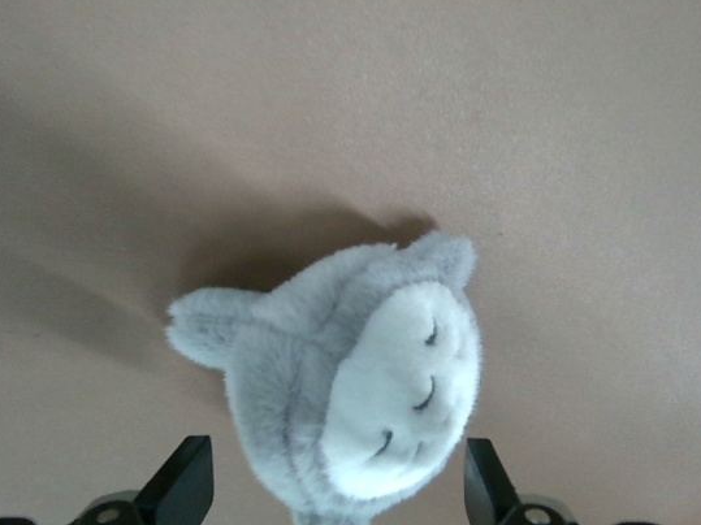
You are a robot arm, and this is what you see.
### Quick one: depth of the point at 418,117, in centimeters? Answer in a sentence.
The camera is 18 cm from the point at 418,117.

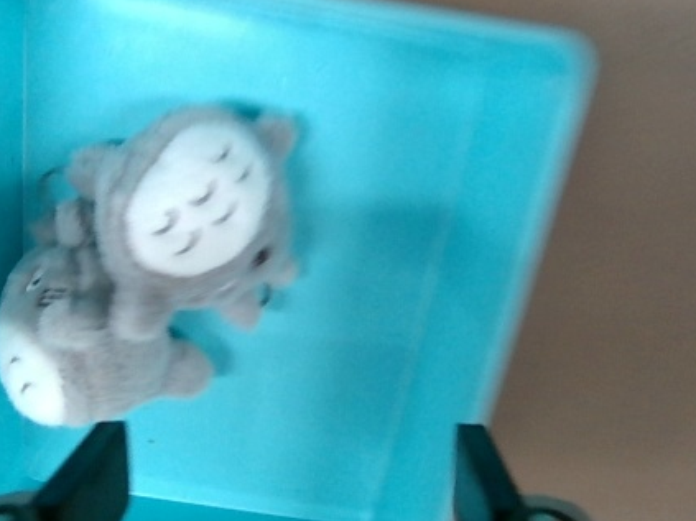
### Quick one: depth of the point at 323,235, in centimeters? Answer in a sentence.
The camera is 34 cm from the point at 323,235.

